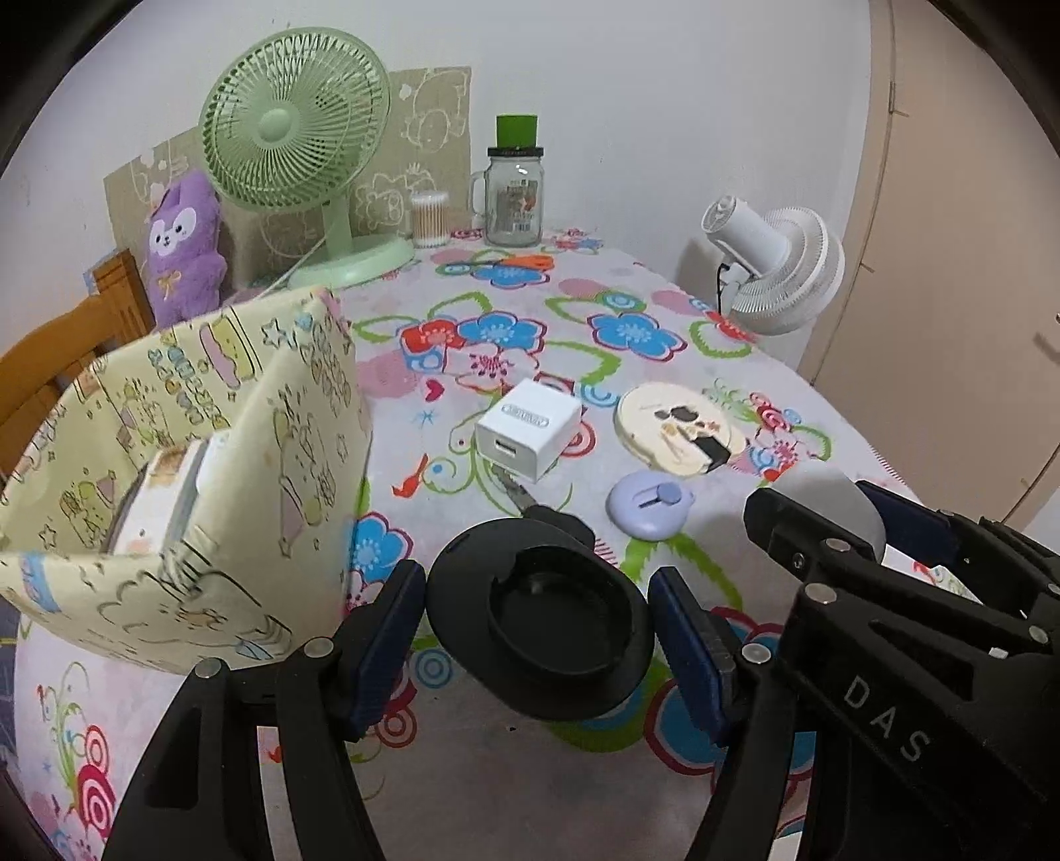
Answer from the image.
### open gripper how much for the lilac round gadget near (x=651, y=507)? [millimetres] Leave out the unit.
39

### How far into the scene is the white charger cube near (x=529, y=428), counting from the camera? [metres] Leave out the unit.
0.202

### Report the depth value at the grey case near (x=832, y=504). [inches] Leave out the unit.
4.4

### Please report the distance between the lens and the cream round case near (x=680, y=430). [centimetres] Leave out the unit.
22.7

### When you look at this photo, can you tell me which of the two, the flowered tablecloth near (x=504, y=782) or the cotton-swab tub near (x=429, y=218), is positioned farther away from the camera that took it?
cotton-swab tub

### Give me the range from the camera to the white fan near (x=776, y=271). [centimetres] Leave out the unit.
58.9

